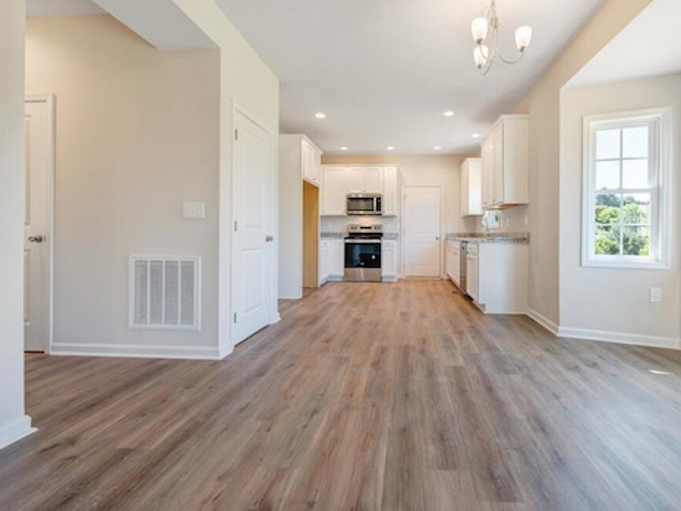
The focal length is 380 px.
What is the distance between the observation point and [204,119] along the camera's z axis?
2979mm

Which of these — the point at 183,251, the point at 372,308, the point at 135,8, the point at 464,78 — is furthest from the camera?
the point at 372,308

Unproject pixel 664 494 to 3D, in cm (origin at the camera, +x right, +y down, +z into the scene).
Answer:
(117, 86, 127)

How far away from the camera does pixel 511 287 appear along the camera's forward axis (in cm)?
434

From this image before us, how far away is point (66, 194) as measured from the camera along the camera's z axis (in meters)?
3.17

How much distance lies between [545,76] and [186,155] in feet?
11.3

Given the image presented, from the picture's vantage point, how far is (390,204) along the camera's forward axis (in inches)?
288

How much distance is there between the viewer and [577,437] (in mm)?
1665

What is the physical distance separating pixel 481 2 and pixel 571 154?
161 cm

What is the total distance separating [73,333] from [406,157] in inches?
244

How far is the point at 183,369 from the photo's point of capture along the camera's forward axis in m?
2.84

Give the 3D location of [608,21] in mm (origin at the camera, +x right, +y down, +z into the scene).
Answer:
(1874, -1639, 2360)

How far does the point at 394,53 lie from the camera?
10.8 ft

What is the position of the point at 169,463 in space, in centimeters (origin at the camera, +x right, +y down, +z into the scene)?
(-67, 84, 169)

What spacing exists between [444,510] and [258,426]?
3.26 feet

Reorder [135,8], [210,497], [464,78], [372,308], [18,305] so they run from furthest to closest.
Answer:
1. [372,308]
2. [464,78]
3. [135,8]
4. [18,305]
5. [210,497]

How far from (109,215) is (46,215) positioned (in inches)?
18.8

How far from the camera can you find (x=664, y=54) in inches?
97.9

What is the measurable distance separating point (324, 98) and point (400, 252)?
13.0 feet

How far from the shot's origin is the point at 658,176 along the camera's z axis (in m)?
2.92

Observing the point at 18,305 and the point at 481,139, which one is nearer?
the point at 18,305

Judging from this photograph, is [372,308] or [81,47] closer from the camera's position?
[81,47]

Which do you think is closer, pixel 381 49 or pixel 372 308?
pixel 381 49
